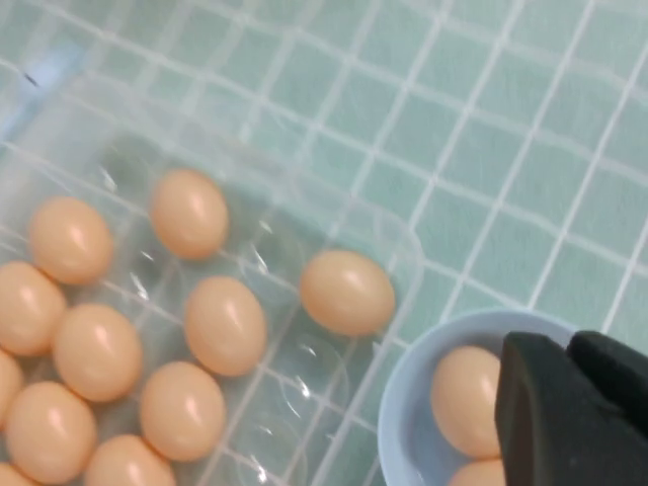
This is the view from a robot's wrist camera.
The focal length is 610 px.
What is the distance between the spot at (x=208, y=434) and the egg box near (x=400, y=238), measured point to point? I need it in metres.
0.147 m
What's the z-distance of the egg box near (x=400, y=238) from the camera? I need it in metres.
0.346 m
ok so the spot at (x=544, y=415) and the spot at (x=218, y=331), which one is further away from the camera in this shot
the spot at (x=218, y=331)
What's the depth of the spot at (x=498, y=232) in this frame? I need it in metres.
0.343 m
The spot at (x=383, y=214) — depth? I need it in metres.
0.349 m
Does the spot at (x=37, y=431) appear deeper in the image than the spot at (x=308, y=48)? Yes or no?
no
